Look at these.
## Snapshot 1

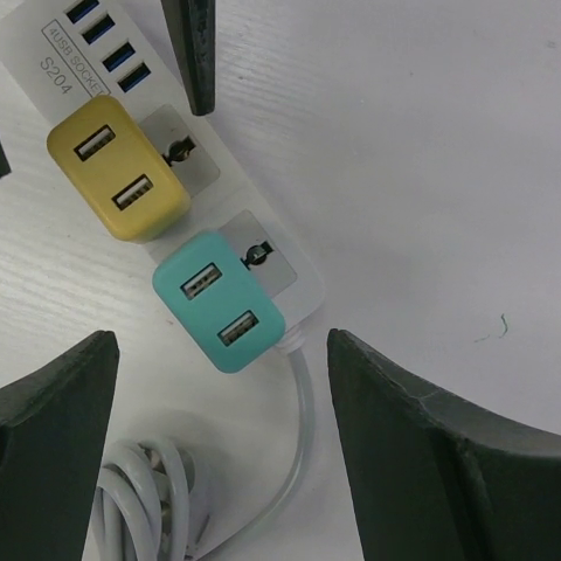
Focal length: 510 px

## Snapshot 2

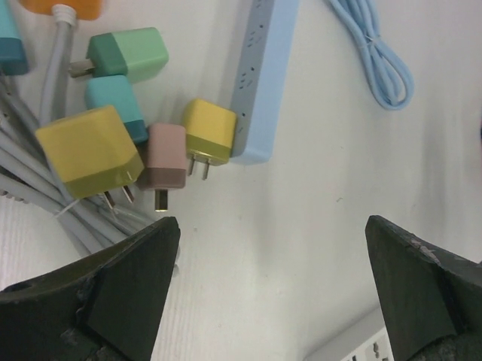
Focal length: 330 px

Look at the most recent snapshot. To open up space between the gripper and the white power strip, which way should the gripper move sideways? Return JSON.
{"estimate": "left"}
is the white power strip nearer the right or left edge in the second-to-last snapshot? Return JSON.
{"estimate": "left"}
